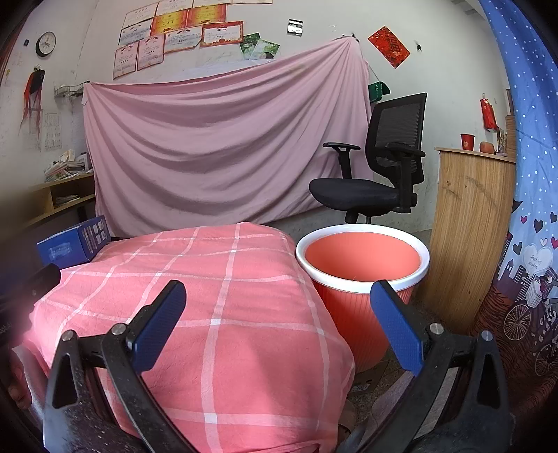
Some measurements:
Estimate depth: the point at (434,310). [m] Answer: approx. 0.703 m
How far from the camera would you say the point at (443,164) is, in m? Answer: approx. 0.625 m
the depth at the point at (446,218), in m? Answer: approx. 0.643 m
